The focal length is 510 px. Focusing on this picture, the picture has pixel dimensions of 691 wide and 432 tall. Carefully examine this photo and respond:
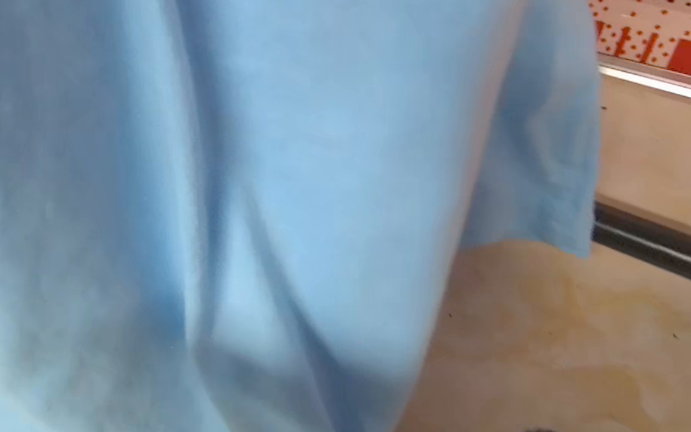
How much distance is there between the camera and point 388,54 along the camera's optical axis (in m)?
0.105

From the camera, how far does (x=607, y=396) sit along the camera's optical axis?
264 millimetres

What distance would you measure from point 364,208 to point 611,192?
0.830 ft

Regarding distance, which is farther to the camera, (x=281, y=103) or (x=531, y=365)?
(x=531, y=365)

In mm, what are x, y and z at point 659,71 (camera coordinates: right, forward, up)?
(225, 408, 100)

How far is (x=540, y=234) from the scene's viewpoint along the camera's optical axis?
291 millimetres

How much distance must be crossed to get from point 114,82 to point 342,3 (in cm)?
5.0

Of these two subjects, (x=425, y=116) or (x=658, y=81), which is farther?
(x=658, y=81)

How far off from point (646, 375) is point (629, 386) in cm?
1.0

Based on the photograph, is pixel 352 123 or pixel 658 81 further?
pixel 658 81

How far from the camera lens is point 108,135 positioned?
0.106 m

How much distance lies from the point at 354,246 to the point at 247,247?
1.08 inches

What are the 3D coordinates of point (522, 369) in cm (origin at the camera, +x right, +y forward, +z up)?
(8.4, 27.2, -7.0)

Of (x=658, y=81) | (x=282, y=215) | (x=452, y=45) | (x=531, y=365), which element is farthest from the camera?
(x=658, y=81)

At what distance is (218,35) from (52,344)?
0.263 feet

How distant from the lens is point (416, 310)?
5.50 inches

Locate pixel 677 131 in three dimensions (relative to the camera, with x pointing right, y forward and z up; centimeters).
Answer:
(20.3, 35.2, 5.1)

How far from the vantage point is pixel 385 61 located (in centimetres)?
10.6

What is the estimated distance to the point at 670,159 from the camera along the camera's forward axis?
1.117 ft

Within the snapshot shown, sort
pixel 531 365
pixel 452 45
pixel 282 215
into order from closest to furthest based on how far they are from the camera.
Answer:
pixel 452 45 → pixel 282 215 → pixel 531 365

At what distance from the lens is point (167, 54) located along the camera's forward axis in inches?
3.94

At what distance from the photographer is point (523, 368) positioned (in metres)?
0.272

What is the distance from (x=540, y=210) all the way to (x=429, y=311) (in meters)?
0.159
